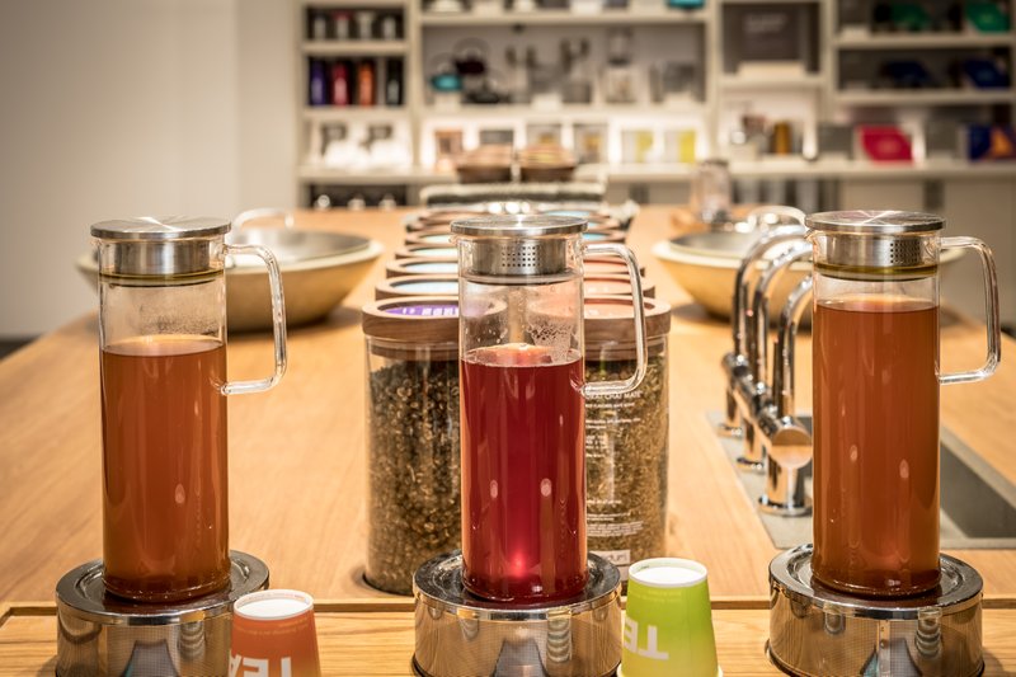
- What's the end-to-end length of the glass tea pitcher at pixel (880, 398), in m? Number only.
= 0.276
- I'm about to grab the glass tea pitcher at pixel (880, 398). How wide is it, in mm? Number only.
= 124
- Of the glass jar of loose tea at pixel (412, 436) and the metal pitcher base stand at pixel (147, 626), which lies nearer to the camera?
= metal pitcher base stand
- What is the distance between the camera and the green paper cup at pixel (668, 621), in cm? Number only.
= 147.5
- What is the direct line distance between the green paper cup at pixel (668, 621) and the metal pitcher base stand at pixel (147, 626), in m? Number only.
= 0.371
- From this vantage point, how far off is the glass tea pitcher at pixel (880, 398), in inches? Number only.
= 59.4
